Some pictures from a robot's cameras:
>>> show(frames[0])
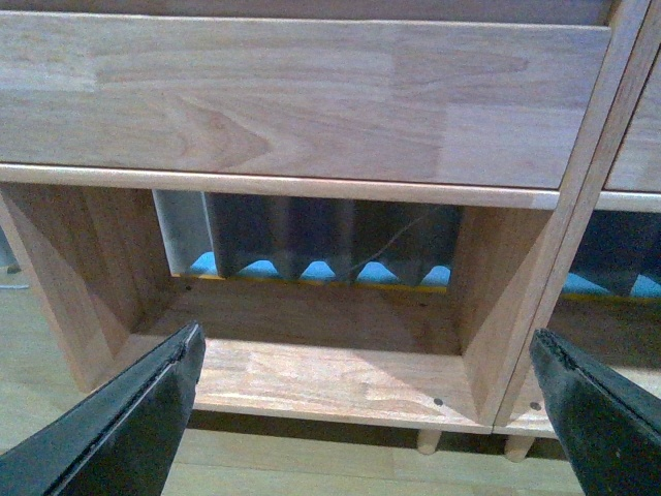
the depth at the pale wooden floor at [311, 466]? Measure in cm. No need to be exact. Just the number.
66
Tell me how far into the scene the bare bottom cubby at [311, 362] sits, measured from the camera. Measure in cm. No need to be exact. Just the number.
66
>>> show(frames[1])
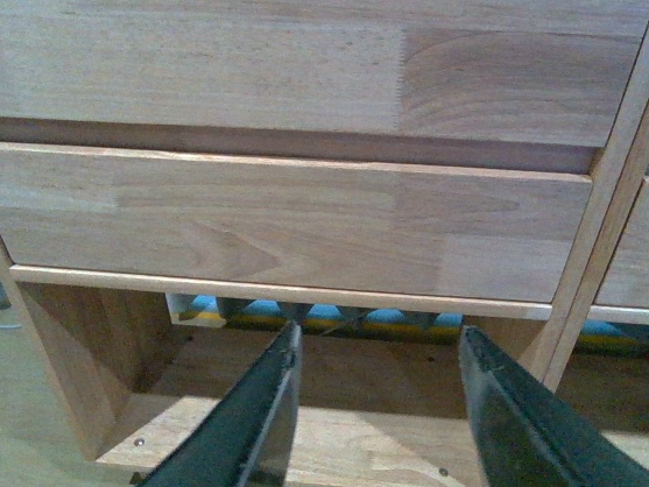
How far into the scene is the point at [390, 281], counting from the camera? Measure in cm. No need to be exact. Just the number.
45
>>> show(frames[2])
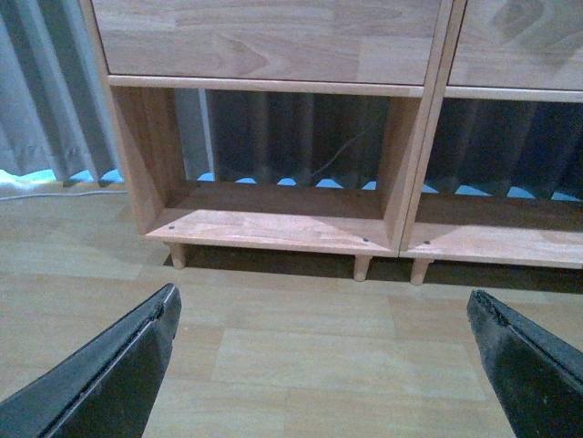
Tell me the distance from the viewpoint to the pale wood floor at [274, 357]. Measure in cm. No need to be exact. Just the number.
71
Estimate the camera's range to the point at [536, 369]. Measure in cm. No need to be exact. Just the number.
8
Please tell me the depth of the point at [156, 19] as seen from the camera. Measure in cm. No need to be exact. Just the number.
59
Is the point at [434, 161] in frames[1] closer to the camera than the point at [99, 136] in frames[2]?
yep
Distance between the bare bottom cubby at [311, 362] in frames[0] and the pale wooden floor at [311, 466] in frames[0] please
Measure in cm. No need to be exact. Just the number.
17
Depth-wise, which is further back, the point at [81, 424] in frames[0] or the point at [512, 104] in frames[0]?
point at [512, 104] in frames[0]
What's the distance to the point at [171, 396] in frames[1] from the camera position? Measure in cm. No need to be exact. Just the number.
76
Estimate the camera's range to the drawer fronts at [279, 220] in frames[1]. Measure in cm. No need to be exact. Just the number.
42
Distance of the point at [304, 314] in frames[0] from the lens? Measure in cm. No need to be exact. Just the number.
78
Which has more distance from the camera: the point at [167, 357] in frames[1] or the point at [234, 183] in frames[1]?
point at [167, 357] in frames[1]
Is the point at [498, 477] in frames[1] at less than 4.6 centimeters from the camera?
nope
